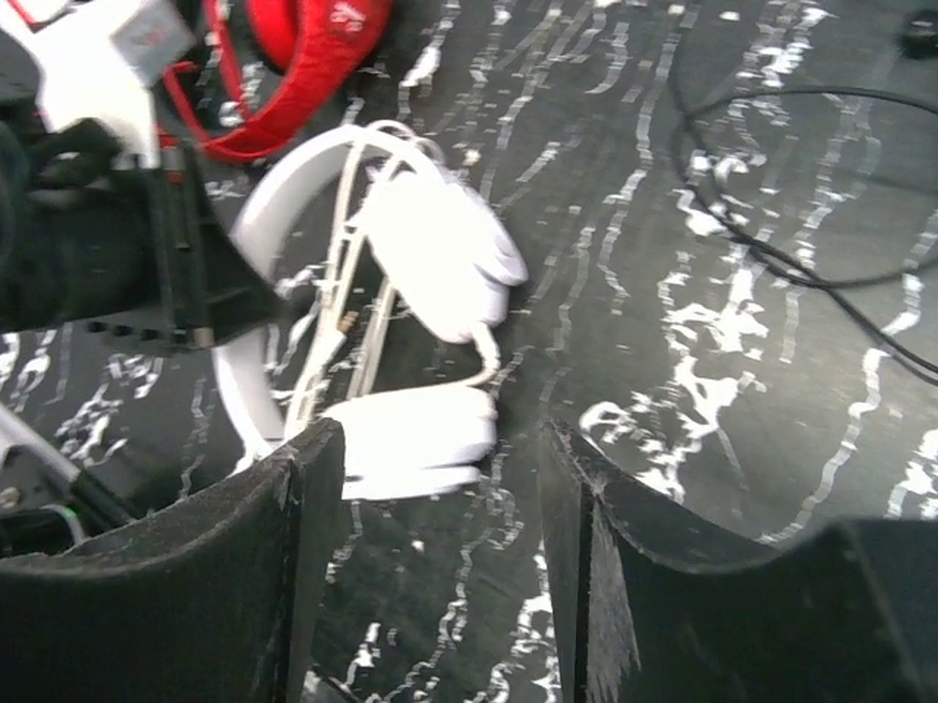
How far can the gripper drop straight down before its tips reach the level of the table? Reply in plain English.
The tool tip's height over the table is 185 mm.
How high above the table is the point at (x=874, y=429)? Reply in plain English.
Measured up from the table, the point at (x=874, y=429) is at 0 mm.
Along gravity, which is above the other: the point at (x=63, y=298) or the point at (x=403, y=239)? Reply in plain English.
The one that's higher is the point at (x=63, y=298).
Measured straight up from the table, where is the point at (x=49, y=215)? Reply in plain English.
The point at (x=49, y=215) is 164 mm above the table.
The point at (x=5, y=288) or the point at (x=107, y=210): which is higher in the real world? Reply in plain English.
The one that's higher is the point at (x=5, y=288).
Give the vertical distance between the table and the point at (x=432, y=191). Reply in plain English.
Measured up from the table, the point at (x=432, y=191) is at 63 mm.
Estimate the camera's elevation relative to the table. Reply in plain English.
The camera is 320 mm above the table.
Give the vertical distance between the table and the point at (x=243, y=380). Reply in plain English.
The point at (x=243, y=380) is 16 mm above the table.
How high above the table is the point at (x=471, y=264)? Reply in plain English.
Measured up from the table, the point at (x=471, y=264) is at 57 mm.
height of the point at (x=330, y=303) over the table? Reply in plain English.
Measured up from the table, the point at (x=330, y=303) is at 0 mm.
